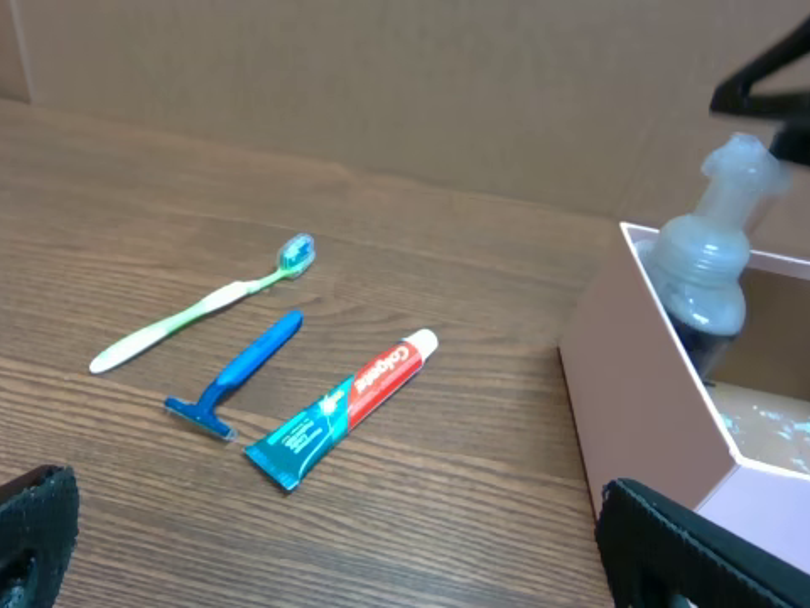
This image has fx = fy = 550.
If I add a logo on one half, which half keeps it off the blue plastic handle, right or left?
right
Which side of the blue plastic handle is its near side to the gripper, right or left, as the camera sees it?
right
